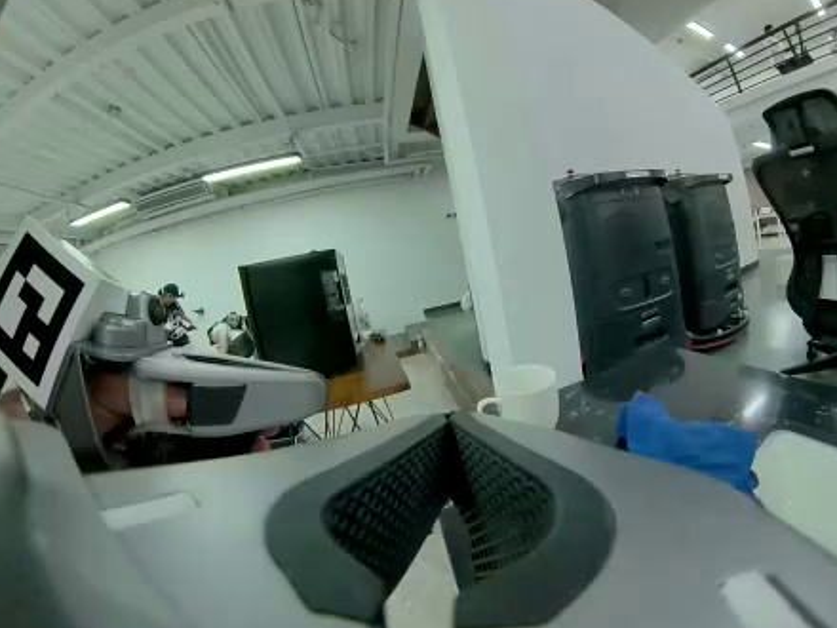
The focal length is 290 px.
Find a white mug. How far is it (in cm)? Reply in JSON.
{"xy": [518, 400], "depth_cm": 30.8}
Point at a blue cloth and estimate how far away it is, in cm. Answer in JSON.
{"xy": [681, 448], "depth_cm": 20.7}
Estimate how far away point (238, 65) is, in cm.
164.9
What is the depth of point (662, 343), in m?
1.099
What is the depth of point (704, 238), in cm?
132.7
